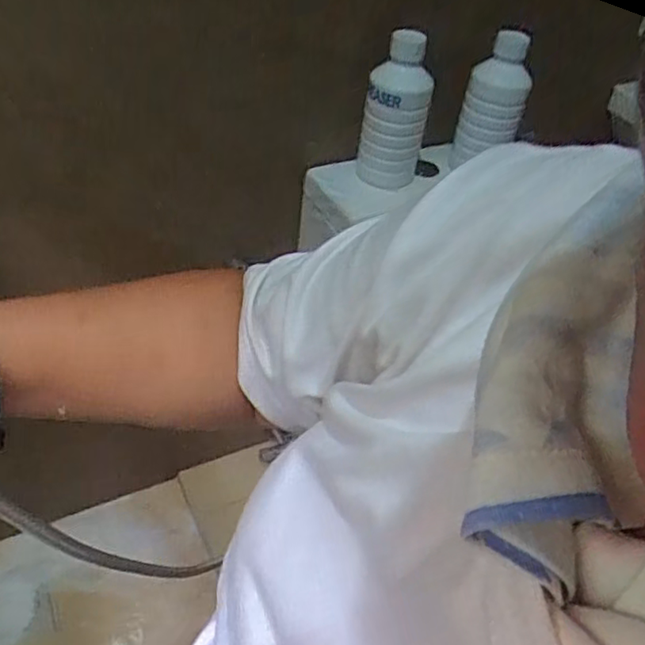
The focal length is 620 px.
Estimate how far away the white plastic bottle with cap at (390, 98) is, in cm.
89.1
